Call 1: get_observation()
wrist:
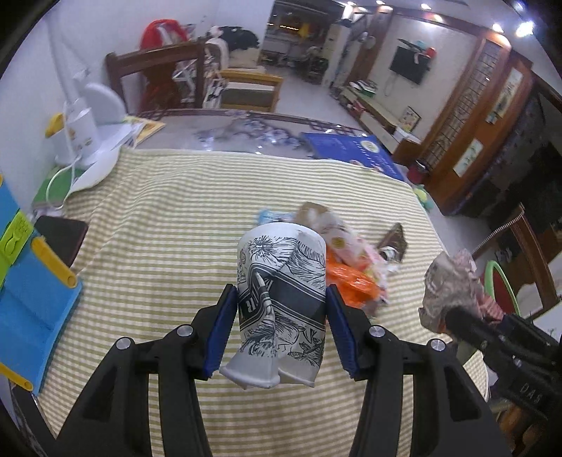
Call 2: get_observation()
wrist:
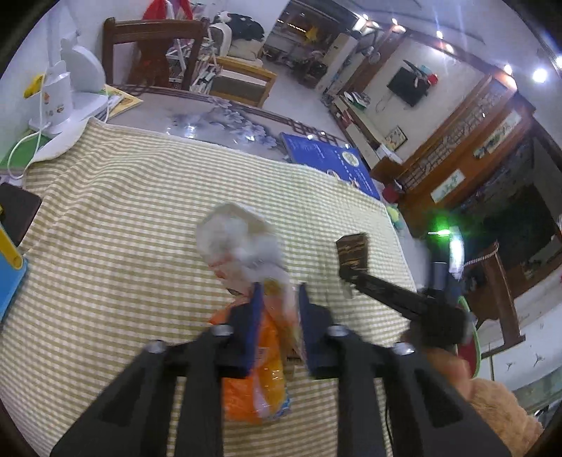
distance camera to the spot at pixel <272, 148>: 43.1 cm.
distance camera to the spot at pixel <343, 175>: 48.4 cm.
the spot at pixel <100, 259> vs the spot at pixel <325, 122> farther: The spot at pixel <325, 122>.
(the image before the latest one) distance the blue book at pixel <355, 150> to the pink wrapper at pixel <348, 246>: 39.6 cm.
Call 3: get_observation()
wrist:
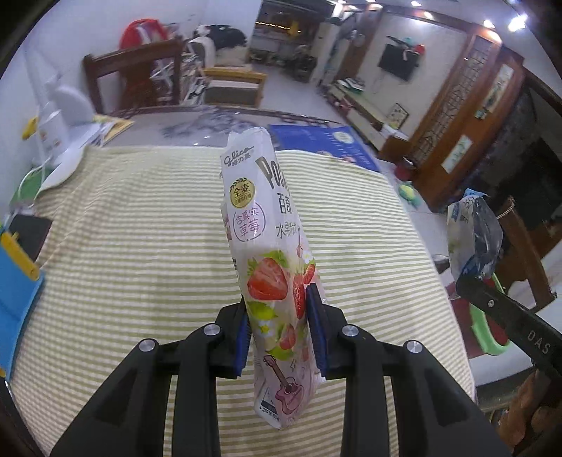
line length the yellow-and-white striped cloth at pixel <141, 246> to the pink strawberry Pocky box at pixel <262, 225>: 22.4 cm.
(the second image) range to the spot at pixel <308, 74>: 363.0 cm.
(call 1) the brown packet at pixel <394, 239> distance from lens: 31.7 cm.
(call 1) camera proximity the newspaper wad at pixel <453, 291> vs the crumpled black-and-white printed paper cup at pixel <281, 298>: The crumpled black-and-white printed paper cup.
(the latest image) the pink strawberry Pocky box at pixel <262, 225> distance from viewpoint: 9.0 cm.
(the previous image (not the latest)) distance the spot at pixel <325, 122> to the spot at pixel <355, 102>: 73.0 cm.
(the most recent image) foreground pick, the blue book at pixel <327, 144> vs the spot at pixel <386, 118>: The blue book at pixel <327, 144>.
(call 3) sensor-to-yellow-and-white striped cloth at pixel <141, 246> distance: 23.3 cm.
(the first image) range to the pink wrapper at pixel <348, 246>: 22.2 cm.
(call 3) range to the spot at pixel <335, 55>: 321.1 cm.
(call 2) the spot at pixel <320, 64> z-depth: 345.4 cm.
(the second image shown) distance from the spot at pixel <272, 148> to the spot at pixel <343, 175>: 18.0 cm.
